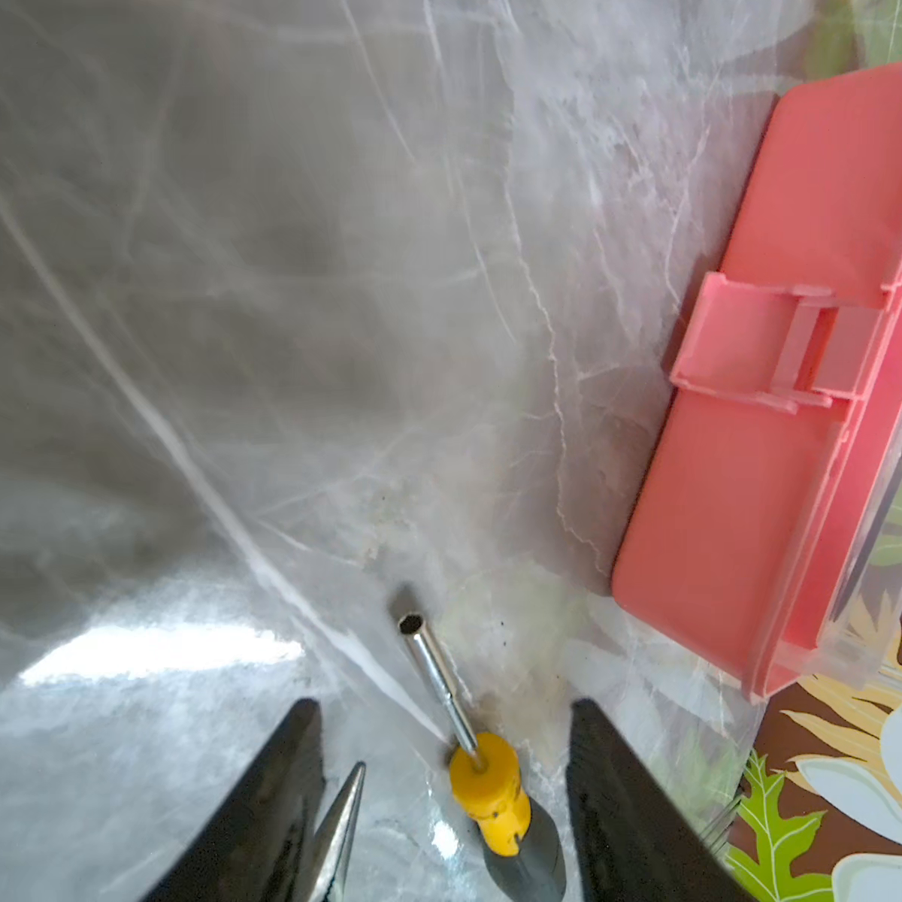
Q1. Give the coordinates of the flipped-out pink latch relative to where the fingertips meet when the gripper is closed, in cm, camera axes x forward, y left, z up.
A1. (11.6, -13.8, 9.0)

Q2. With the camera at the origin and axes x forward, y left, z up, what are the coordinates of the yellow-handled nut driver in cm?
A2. (19.6, -2.9, -13.9)

